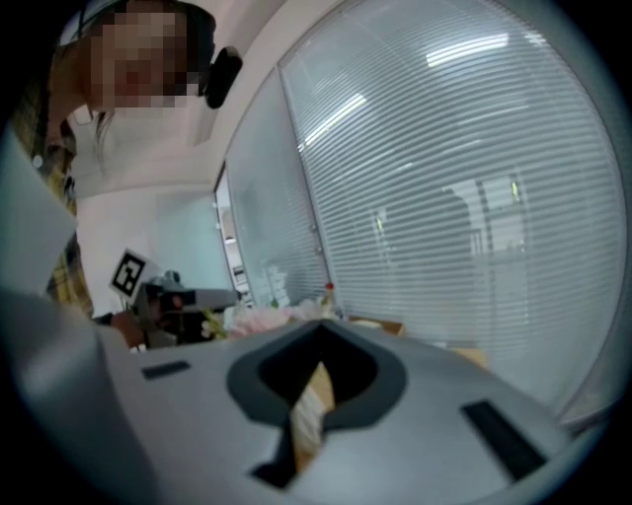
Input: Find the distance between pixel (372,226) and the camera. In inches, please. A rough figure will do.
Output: The depth is 18 in.
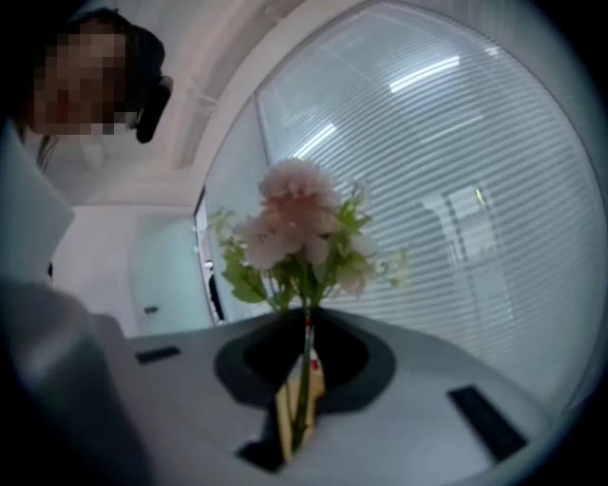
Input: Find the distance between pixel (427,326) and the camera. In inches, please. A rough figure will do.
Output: The depth is 11 in.
